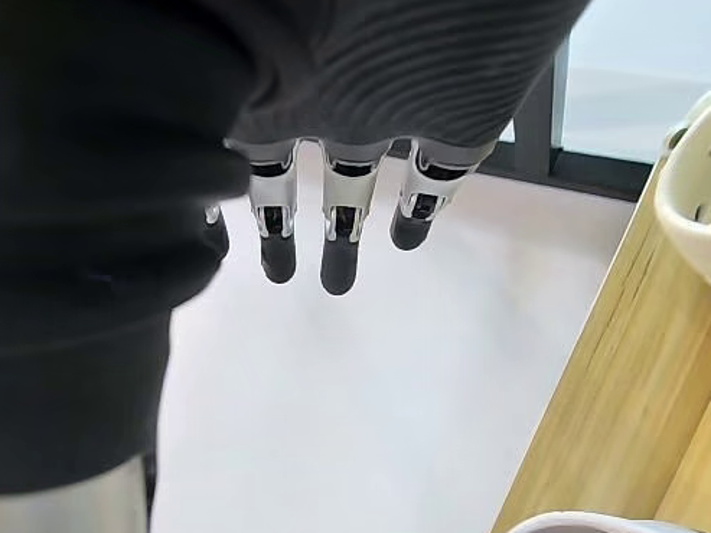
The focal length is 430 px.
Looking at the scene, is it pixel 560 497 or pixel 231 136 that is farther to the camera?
pixel 560 497

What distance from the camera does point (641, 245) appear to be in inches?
12.66

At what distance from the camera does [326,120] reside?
0.224 ft

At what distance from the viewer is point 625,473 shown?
296 mm

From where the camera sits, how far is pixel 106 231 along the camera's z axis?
42 millimetres

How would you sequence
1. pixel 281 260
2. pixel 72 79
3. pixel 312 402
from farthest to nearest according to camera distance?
pixel 312 402 > pixel 281 260 > pixel 72 79

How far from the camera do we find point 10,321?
0.038 metres

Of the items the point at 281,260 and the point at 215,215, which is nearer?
the point at 215,215

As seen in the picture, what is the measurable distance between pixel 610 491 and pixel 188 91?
35.5cm

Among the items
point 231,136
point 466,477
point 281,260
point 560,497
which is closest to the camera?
point 231,136

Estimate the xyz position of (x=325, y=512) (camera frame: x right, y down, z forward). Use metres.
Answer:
(-0.031, 0.250, 0.427)

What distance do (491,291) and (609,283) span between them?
97 millimetres

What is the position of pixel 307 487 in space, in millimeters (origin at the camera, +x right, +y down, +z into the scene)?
(-50, 231, 439)

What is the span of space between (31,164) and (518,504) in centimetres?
36.9

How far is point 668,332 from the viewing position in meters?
0.303

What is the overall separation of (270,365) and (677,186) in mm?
386

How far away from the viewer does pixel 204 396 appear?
50.9 centimetres

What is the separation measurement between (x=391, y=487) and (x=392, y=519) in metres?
0.028

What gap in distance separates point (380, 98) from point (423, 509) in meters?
0.412

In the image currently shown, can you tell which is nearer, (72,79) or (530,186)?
(72,79)

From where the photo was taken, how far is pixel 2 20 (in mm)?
30

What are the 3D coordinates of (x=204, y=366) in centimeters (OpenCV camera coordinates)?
(-18.8, 12.4, 51.6)

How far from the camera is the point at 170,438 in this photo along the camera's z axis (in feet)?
1.705
